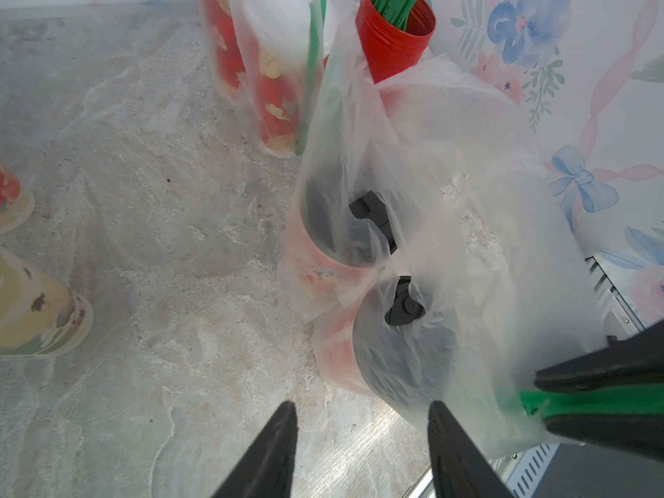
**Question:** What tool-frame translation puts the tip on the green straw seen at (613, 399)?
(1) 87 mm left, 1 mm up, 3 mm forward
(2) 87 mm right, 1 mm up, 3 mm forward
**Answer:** (2)

